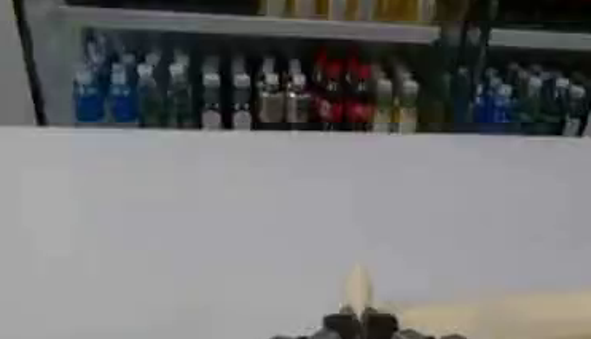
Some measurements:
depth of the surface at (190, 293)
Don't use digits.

Thirty-three centimetres

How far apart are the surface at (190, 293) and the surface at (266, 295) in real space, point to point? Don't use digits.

Five centimetres

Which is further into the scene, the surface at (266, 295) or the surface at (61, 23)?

The surface at (61, 23)

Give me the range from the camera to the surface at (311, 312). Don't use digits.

Thirty-two centimetres

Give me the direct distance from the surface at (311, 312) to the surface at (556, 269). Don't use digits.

Nineteen centimetres

